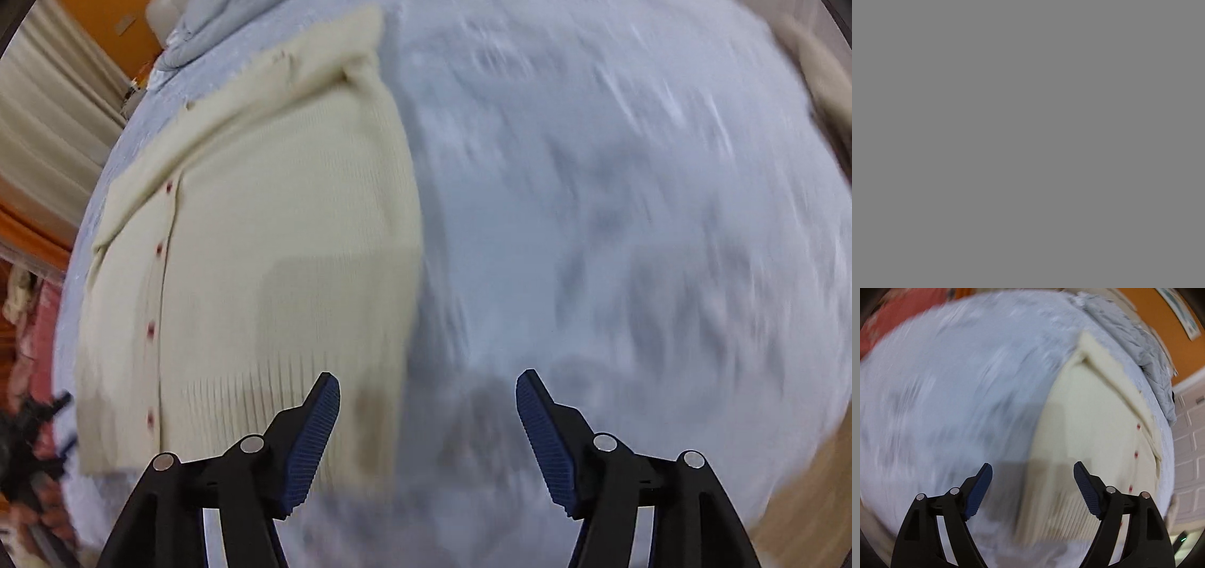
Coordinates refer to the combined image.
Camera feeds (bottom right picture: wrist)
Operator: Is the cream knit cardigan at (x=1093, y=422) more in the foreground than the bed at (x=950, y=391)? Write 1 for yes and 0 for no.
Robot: 0
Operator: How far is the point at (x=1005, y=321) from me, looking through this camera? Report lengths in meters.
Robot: 0.209m
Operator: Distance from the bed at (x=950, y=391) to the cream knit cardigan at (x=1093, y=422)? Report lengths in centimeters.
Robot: 20.7cm
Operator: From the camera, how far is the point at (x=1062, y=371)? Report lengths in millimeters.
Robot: 212mm
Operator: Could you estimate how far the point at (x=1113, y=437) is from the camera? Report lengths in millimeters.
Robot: 209mm
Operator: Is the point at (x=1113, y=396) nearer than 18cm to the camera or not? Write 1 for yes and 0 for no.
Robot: 0
